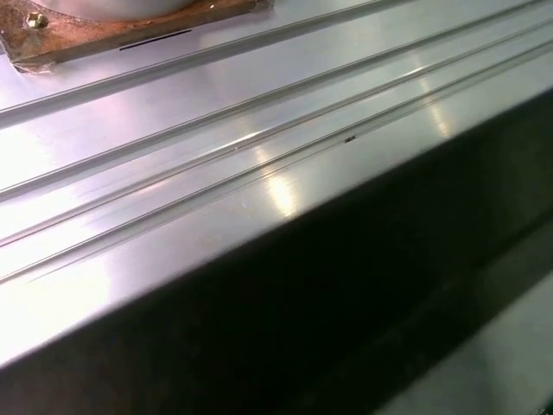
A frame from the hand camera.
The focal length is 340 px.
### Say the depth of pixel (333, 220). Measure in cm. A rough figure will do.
It's about 19cm away.

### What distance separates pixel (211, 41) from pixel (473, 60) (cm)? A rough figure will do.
Straight line: 20cm.

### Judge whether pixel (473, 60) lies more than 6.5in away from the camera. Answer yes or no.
yes

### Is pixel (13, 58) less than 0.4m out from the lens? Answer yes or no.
yes

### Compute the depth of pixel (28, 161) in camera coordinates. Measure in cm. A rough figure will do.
It's about 17cm away.

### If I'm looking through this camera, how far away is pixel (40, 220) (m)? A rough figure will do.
Depth: 0.17m.

